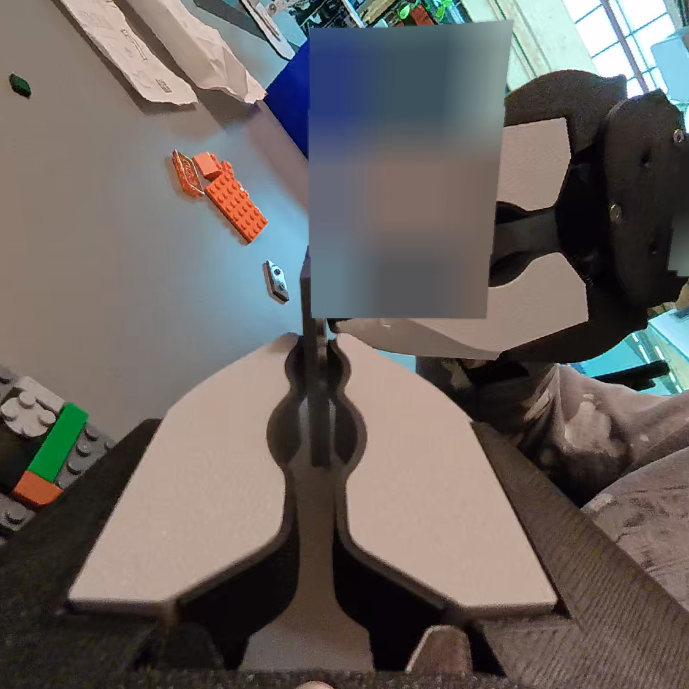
Query: What's the depth to the point at (185, 209)?
A: 68 cm
B: 15 cm
C: 32 cm
Result: C
Query: Quick one: depth of the point at (552, 256)?
A: 8 cm
B: 17 cm
Result: B
Query: Looking at this photo, what's the depth of the point at (92, 557)?
A: 6 cm
B: 4 cm
C: 21 cm
D: 12 cm
Result: A
Query: distance the point at (534, 353) and the point at (574, 598)
A: 6 cm
B: 11 cm
Result: B
Query: Is the point at (574, 598) or is the point at (588, 119) the farther one from the camera?
A: the point at (588, 119)
B: the point at (574, 598)
Result: A
Query: Estimate how far from the lens the point at (648, 521) is.
A: 18 cm
B: 11 cm
C: 30 cm
Result: C
Query: 30 cm: is the point at (534, 353) farther than that from the camera?
A: Yes
B: No
Result: B
